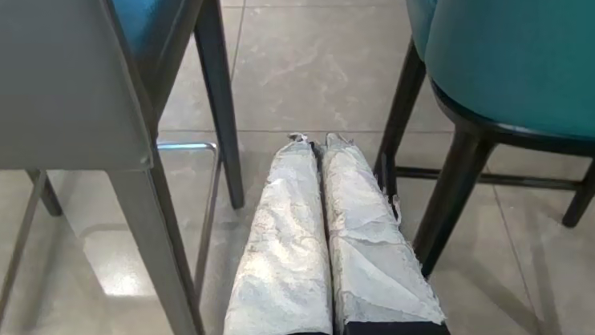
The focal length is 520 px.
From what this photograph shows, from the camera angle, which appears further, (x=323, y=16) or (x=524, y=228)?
(x=323, y=16)

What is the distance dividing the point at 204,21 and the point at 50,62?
1.433ft

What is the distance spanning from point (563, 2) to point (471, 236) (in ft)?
2.536

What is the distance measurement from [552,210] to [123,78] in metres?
0.990

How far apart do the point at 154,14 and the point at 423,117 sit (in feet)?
2.981

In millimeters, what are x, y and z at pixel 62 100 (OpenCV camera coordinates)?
(-176, -50, 382)

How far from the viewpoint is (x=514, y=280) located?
98.7 cm

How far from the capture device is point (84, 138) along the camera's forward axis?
1.346 ft

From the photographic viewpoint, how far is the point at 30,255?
40.20 inches

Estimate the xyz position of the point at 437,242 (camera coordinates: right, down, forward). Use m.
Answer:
(0.165, 0.089, 0.626)

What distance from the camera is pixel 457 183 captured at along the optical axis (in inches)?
22.34

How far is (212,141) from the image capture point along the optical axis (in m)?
1.266

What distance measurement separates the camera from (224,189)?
1154 millimetres

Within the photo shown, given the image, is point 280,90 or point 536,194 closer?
point 536,194

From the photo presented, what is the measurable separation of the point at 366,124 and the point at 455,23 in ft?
2.900

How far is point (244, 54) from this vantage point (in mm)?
1524

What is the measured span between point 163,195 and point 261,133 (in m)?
0.802

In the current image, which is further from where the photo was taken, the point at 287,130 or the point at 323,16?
the point at 323,16

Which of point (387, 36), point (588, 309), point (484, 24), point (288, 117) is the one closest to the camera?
point (484, 24)

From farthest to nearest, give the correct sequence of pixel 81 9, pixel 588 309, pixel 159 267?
pixel 588 309, pixel 159 267, pixel 81 9

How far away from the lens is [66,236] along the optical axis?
1052mm

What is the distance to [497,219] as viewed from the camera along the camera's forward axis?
3.571ft

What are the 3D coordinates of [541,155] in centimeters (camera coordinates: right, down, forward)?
(55.3, -2.6, 121.4)
